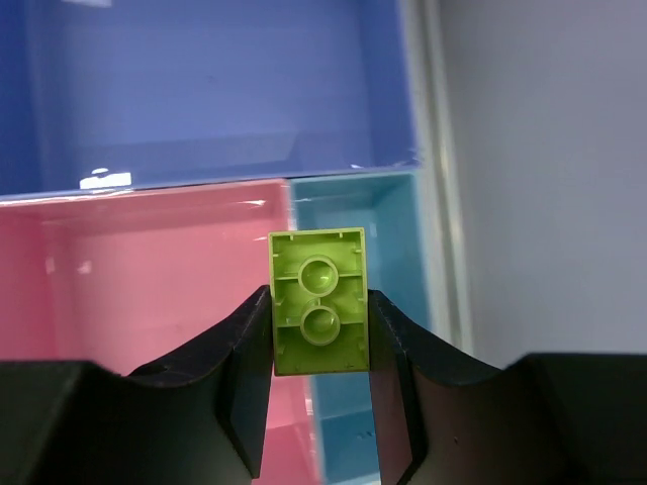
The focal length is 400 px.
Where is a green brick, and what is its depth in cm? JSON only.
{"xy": [317, 267], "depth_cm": 13.0}
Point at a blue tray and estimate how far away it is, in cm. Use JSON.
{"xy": [131, 93], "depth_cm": 25.6}
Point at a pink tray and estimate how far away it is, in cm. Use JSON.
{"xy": [115, 277], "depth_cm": 25.1}
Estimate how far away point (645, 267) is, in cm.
20.3
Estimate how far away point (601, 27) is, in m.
0.21
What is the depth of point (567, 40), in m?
0.23
